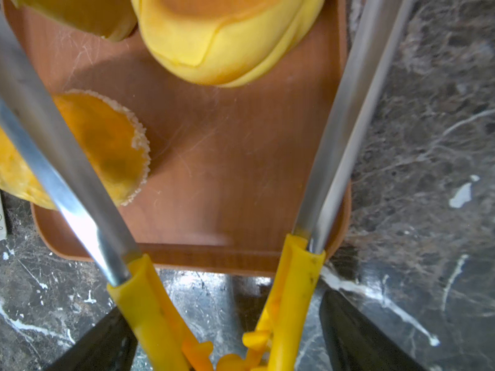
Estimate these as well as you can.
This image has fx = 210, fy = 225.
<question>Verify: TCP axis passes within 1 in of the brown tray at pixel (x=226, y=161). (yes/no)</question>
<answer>No</answer>
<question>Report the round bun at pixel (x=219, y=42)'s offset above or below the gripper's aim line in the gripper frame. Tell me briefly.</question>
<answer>Move the gripper 4 in up.</answer>
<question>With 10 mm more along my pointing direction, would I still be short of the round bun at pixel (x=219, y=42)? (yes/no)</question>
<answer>Yes</answer>
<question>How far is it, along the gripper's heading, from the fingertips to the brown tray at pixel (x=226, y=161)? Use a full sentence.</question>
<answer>For the fingertips to be even with the brown tray at pixel (x=226, y=161), the arm must advance 2 in.</answer>
